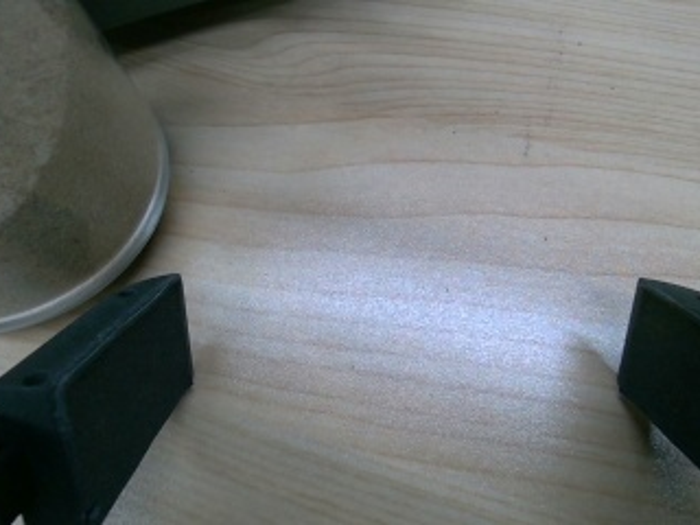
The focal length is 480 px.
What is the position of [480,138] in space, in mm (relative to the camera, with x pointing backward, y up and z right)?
(-151, 40, 42)

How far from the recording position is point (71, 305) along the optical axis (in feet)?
0.382

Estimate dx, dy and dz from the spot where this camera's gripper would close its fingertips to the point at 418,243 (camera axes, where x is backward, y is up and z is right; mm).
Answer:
(-23, 12, 8)

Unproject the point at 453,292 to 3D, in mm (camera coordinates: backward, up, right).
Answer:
(-128, -8, 28)

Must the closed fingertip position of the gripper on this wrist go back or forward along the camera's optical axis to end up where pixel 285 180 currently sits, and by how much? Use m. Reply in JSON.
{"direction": "forward", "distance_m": 0.033}

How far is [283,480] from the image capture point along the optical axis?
109mm

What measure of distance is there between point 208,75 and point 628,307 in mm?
150

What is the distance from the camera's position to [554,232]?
136 mm

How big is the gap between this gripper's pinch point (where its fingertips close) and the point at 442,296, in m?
0.021

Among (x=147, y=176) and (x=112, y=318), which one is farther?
(x=147, y=176)

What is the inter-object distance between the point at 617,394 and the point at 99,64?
0.143 m

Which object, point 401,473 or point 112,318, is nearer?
point 112,318

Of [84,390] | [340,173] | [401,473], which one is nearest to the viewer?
[84,390]

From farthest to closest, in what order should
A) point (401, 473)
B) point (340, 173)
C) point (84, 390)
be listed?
point (340, 173)
point (401, 473)
point (84, 390)

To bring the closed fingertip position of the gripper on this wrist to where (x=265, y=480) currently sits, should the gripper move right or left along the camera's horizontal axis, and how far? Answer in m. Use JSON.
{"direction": "left", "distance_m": 0.031}

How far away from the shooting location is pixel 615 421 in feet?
0.371

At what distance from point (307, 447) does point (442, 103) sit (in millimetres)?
114

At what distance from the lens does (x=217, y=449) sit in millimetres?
112

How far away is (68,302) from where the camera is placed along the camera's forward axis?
117mm

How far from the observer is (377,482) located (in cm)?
10.8

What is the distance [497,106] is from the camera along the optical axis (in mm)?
157

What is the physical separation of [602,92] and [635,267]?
2.60 inches

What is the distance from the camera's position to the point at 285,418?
0.115m

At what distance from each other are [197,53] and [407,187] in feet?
0.298

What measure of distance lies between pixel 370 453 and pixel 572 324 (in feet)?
0.204

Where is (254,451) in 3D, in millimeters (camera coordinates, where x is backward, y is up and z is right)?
(-111, -44, -22)

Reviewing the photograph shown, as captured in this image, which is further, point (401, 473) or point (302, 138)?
point (302, 138)
